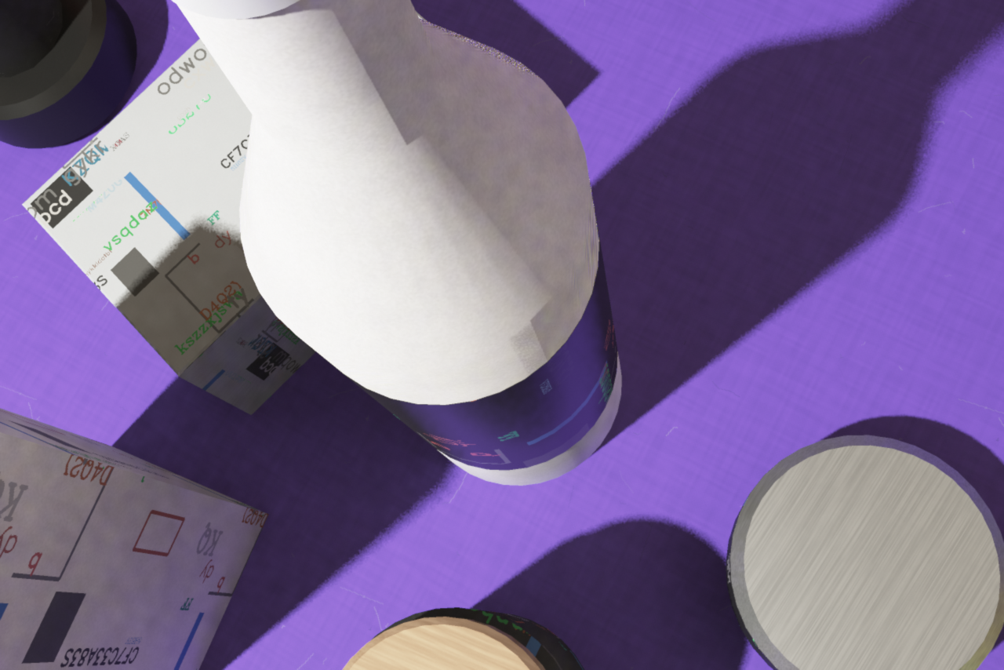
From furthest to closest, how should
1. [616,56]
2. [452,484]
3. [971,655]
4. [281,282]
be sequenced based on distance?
1. [616,56]
2. [452,484]
3. [971,655]
4. [281,282]

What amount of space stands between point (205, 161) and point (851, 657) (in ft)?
0.863

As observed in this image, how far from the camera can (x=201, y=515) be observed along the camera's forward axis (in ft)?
1.192

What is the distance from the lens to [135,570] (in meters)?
0.333

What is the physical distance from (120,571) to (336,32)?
0.221m

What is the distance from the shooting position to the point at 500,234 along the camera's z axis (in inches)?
8.32

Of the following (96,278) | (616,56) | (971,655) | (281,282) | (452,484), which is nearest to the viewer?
(281,282)

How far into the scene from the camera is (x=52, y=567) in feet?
0.949

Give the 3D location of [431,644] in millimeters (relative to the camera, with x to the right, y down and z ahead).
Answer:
(-19, 82, 298)

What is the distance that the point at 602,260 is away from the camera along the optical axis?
0.922 feet

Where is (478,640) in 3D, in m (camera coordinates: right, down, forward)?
(-0.006, 0.080, 0.296)

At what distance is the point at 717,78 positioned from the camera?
43.8 centimetres

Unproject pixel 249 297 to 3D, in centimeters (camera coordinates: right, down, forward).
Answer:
(-8.2, -1.2, 36.7)

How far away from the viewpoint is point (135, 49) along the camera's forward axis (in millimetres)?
472

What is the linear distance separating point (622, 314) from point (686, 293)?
2.5 centimetres

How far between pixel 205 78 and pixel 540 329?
20.7cm

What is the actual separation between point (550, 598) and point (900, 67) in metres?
0.239

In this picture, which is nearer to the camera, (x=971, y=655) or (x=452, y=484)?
(x=971, y=655)

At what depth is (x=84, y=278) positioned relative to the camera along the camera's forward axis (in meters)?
0.454

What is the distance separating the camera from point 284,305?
23.1 cm

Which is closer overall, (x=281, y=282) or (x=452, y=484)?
(x=281, y=282)

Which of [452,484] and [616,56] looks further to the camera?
[616,56]

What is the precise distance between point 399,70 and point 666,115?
281mm
